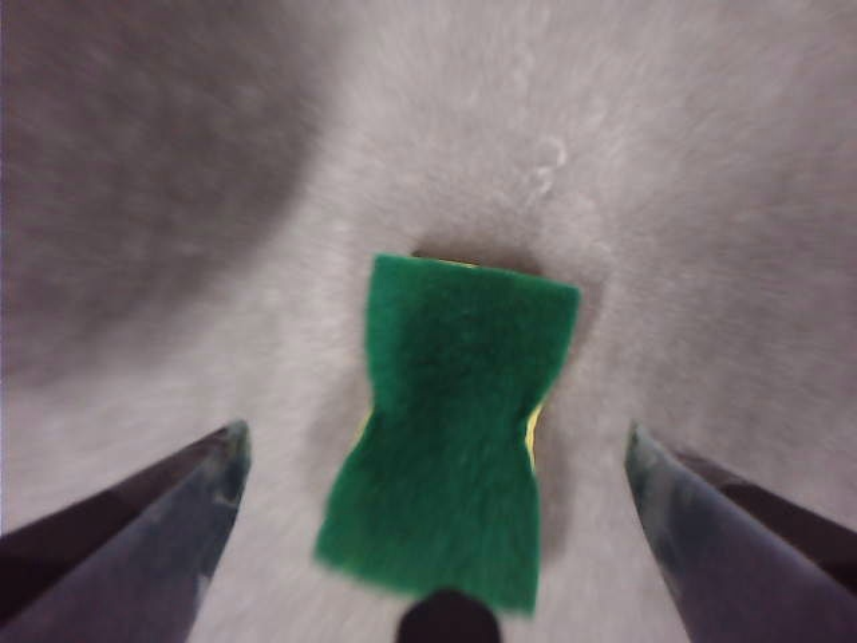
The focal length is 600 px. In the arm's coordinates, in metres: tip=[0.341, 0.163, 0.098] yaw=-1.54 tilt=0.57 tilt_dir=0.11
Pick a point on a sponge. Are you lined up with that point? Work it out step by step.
Sponge: pixel (433, 503)
Going straight down, the gripper lands at: (445, 438)
Error right in the picture ≈ -0.004 m
Error up in the picture ≈ -0.019 m
Picture right, in the arm's axes = (cos(yaw), sin(yaw)) = (cos(-1.54), sin(-1.54)) = (0.031, -1.000)
Picture up, in the arm's axes = (-sin(yaw), cos(yaw)) = (1.000, 0.031)
Move = error right · picture right + error up · picture up = -0.004 · (0.031, -1.000) + (-0.019) · (1.000, 0.031) = (-0.019, 0.003) m
New position = tip + move = (0.341, 0.163) + (-0.019, 0.003) = (0.322, 0.166) m
Length of the move = √((-0.019)² + 0.003²) = 0.019 m
Lined up (within 0.02 m)? 0.019 < 0.02, so yes
